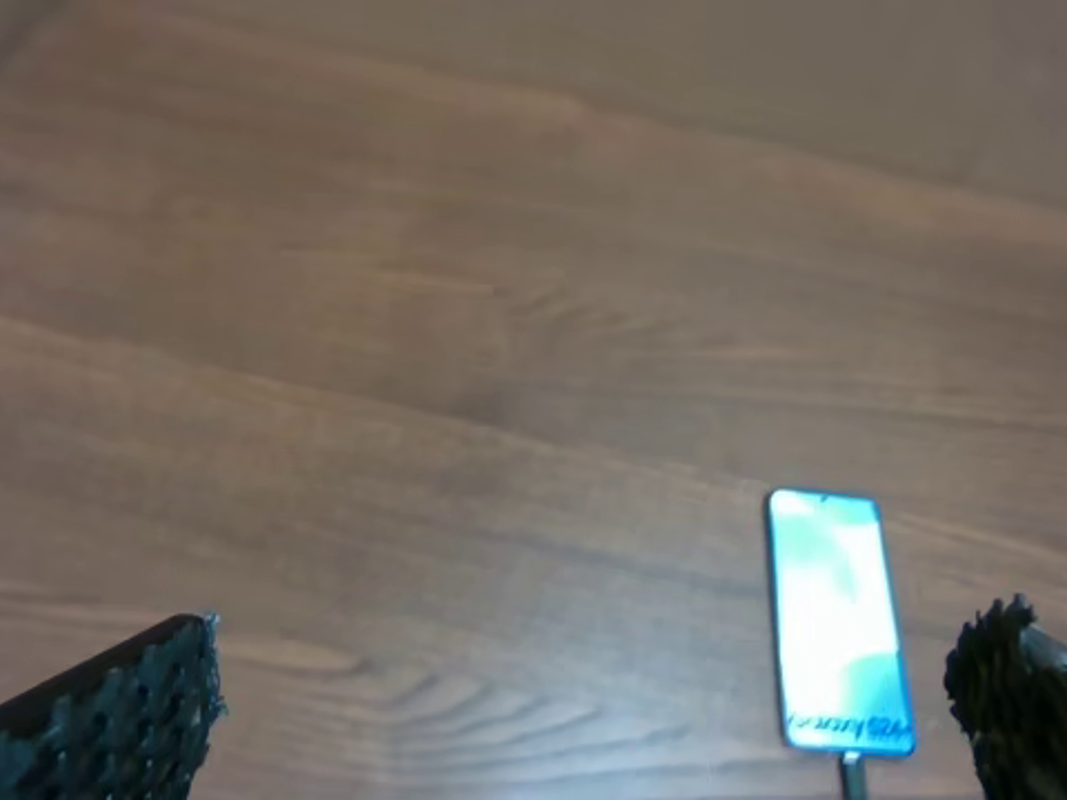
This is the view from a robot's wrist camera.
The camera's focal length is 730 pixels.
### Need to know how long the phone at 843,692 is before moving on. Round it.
16 cm

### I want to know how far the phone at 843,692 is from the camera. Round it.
42 cm

